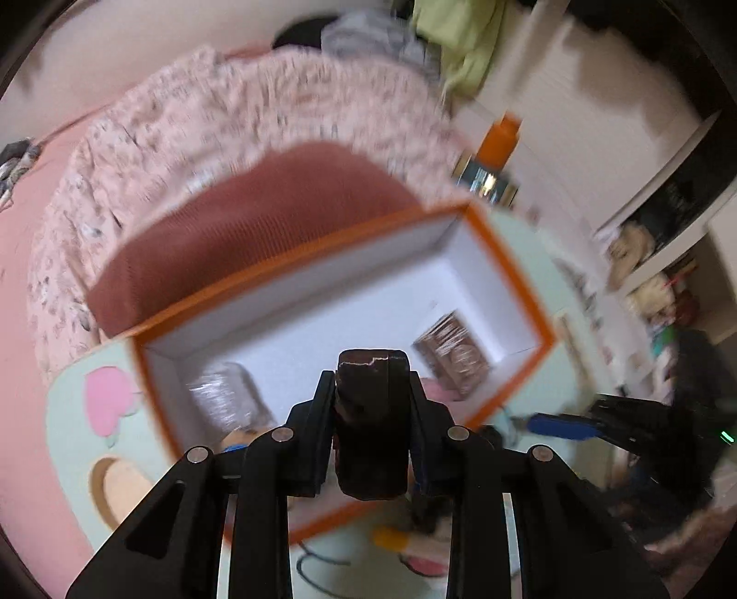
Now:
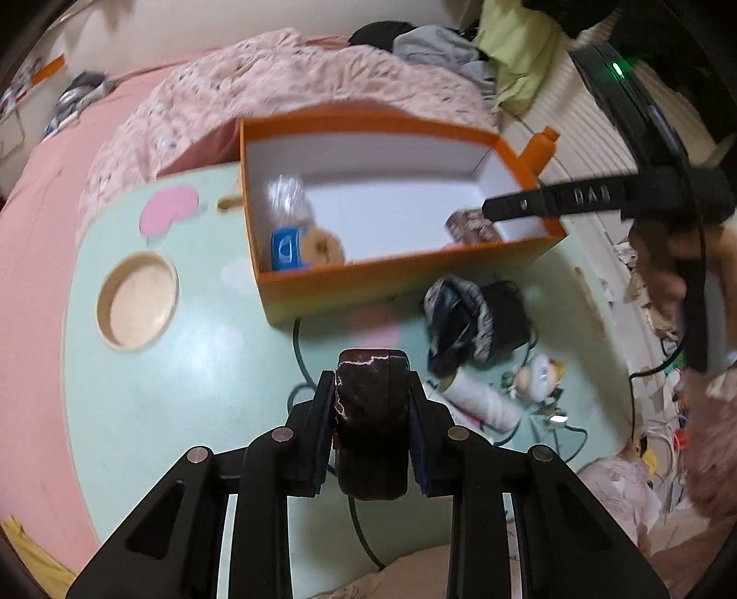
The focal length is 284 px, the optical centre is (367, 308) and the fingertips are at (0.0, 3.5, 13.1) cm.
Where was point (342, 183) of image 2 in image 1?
[281, 326]
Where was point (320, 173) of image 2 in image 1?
[257, 318]
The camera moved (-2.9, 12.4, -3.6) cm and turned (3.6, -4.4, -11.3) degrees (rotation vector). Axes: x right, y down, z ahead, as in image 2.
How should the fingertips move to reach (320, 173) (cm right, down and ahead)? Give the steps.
Match in image 1: (257, 318)
Lens distortion: too large to triangulate
Estimated depth ≈ 22.6 cm
Right of the camera ≈ -4.1 cm
Down from the camera ≈ -11.9 cm
From the fingertips = (right, down, depth) − fingertips = (-4.1, -11.9, 22.6) − (0.0, 3.5, 13.1) = (-4.1, -15.4, 9.5) cm
If I closed now, would that point be between the fingertips? no
